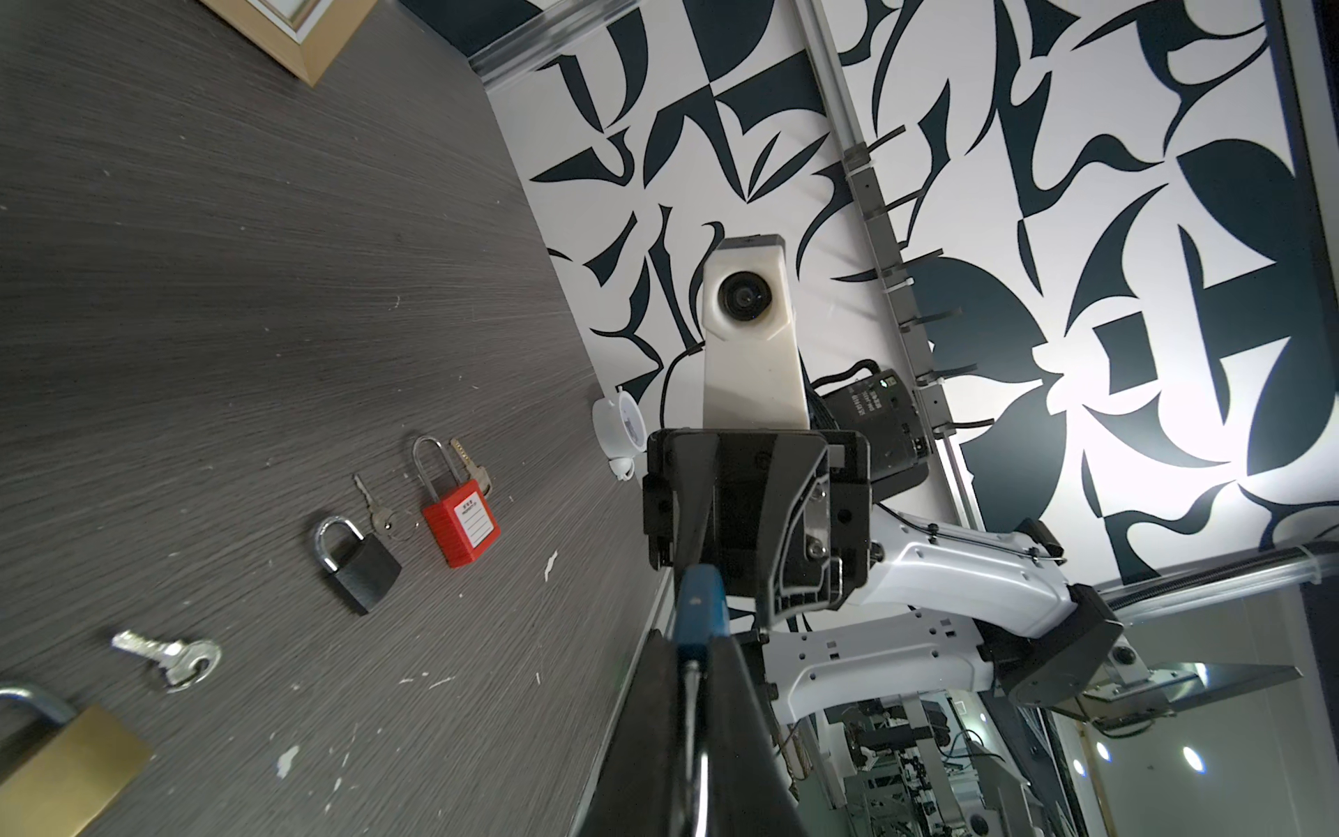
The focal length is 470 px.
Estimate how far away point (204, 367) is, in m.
0.23
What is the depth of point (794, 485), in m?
0.17
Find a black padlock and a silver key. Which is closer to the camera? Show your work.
Black padlock: at (365, 577), depth ≈ 25.6 cm
Silver key: at (188, 660), depth ≈ 18.6 cm
Comparison: 18.6 < 25.6
Closer: silver key
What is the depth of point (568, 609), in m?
0.44
